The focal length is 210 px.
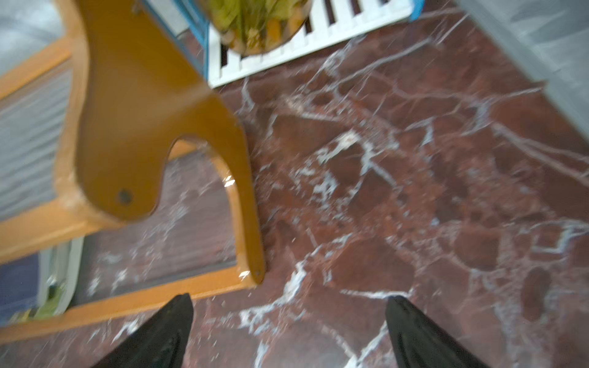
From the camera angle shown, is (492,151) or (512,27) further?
(512,27)

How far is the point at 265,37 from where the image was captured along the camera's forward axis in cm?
27.8

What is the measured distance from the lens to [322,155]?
240mm

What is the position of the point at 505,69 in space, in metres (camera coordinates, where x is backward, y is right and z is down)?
(-0.208, 0.220, -0.109)

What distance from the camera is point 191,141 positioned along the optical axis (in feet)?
0.55

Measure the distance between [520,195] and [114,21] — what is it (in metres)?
0.32

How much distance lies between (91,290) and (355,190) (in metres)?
0.37

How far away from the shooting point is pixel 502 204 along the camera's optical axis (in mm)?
180

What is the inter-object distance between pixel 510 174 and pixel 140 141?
11.35 inches

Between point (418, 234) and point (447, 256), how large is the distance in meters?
0.03

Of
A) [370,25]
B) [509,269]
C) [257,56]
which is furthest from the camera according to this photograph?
[257,56]

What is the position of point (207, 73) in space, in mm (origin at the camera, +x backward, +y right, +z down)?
(-306, -119, -155)

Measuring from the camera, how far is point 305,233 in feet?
0.73

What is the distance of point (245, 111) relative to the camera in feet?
0.95

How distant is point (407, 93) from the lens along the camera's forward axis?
231mm

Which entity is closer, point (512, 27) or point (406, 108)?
point (406, 108)

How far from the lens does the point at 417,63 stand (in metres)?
0.24

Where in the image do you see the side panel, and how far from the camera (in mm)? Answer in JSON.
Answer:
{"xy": [134, 111], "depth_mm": 115}
